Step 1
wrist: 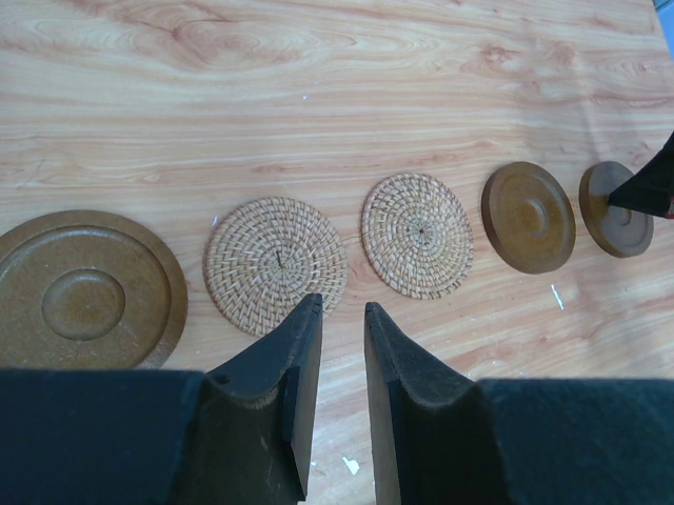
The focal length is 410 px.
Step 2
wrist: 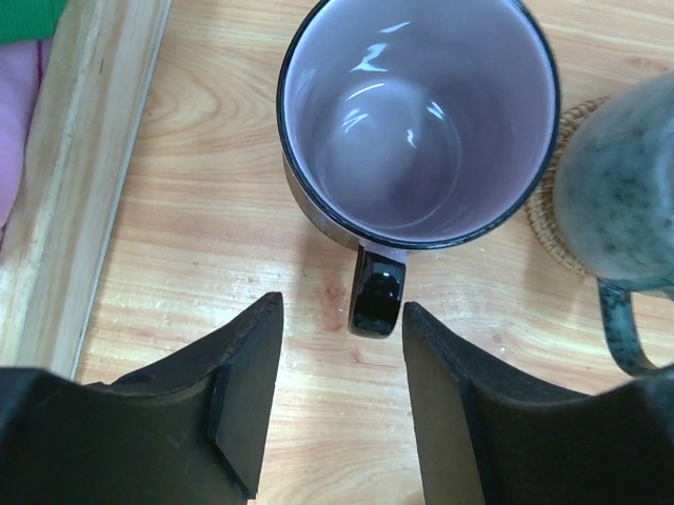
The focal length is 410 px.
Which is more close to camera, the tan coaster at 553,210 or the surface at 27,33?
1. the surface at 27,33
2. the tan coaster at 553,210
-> 1
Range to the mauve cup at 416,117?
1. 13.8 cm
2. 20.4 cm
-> 2
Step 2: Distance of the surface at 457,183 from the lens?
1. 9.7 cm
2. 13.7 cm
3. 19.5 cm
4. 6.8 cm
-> 3
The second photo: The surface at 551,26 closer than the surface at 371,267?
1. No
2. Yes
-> 1
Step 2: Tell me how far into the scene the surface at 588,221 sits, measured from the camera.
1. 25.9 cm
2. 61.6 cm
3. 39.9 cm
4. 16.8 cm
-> 4
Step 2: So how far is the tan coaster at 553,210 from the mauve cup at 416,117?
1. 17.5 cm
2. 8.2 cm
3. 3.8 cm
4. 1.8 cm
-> 2
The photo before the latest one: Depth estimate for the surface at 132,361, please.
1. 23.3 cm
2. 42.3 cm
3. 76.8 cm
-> 1
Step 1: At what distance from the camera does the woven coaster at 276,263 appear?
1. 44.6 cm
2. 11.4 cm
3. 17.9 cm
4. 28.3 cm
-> 4
